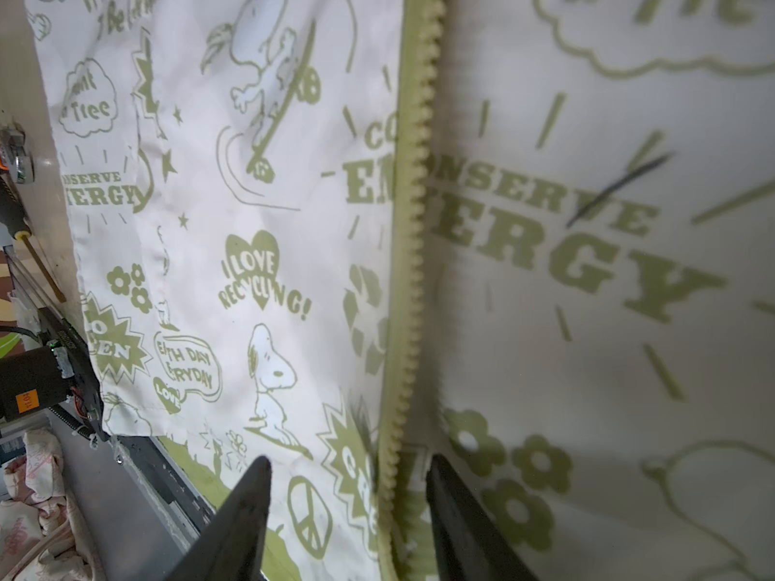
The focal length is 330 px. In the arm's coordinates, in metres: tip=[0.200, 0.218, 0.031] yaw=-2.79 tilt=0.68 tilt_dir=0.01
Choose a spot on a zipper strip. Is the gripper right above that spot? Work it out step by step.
Zipper strip: at (421, 71)
Going straight down, the gripper lands at: (370, 451)
Offset right in the picture ≈ 0.011 m
Offset up in the picture ≈ 0.098 m
Picture right, in the arm's axes = (cos(yaw), sin(yaw)) = (cos(-2.79), sin(-2.79)) = (-0.939, -0.344)
Picture up, in the arm's axes = (-sin(yaw), cos(yaw)) = (0.344, -0.939)
Move = offset right * picture right + offset up * picture up = 0.011 * (-0.939, -0.344) + 0.098 * (0.344, -0.939) = (0.023, -0.096) m
Target = tip + move = (0.200, 0.218) + (0.023, -0.096) = (0.223, 0.122) m
Distance to move = sqrt(0.023^2 + (-0.096)^2) = 0.099 m
Lined up (within 0.02 m)? 0.099 >= 0.02, so no
